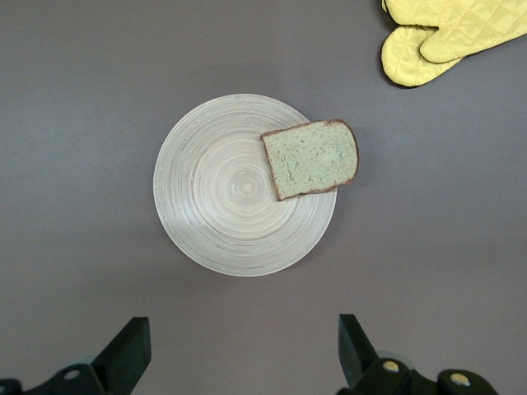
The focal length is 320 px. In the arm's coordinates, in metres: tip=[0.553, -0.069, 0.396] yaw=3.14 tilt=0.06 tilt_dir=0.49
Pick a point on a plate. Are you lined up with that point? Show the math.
Plate: pixel (223, 198)
Spot straight below the gripper: (271, 211)
Gap right in the image ≈ -0.084 m
Gap up in the image ≈ 0.023 m
Image right, in the arm's axes = (cos(yaw), sin(yaw)) = (cos(3.14), sin(3.14)) = (-1.000, 0.002)
Image up, in the arm's axes = (-sin(yaw), cos(yaw)) = (-0.002, -1.000)
Move = gap right × image right + gap up × image up = -0.084 × (-1.000, 0.002) + 0.023 × (-0.002, -1.000) = (0.084, -0.023) m
New position = tip + move = (0.553, -0.069) + (0.084, -0.023) = (0.637, -0.092) m
Distance to move = √(0.084² + (-0.023)²) = 0.087 m
Lined up (within 0.02 m)? 0.087 ≥ 0.02, so no
